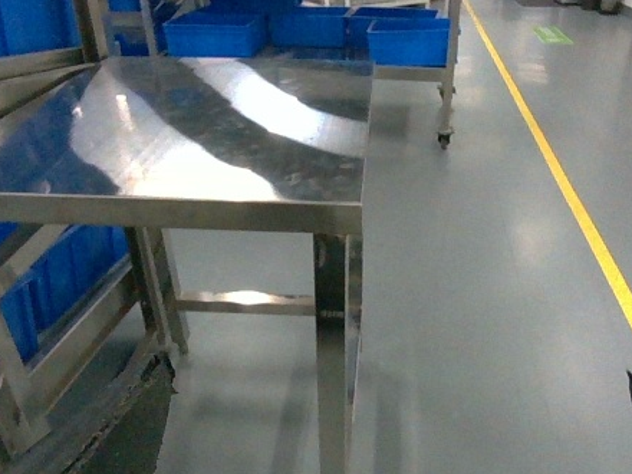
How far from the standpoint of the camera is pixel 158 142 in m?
0.786

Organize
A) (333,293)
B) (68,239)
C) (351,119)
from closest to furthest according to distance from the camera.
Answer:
(333,293) → (351,119) → (68,239)

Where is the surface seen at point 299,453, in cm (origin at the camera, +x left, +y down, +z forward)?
(3.6, 48.1, 128.1)

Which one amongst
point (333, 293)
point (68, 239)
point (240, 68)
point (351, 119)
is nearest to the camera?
point (333, 293)

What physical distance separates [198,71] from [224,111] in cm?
25.1

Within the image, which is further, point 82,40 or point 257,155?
point 82,40

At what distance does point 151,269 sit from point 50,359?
0.325 metres

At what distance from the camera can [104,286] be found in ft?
4.652

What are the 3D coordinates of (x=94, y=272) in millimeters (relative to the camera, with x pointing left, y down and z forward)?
(526, 84, 1401)

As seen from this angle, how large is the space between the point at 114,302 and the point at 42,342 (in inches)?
8.31

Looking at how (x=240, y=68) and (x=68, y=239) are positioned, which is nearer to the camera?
(x=240, y=68)

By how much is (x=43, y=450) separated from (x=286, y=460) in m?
1.278

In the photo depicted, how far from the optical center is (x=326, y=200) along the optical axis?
62.1 centimetres

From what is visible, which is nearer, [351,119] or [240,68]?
[351,119]

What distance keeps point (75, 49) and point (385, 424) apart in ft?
3.448

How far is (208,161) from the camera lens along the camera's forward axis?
2.377 feet

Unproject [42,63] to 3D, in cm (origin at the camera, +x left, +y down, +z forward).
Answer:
(48.9, -31.0, 105.9)

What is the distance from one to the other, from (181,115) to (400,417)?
0.880 meters

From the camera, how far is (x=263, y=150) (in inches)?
29.49

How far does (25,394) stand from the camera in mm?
874

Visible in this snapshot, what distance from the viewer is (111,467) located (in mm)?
80

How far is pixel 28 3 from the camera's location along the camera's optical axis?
1062mm

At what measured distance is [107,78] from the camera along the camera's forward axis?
3.490ft
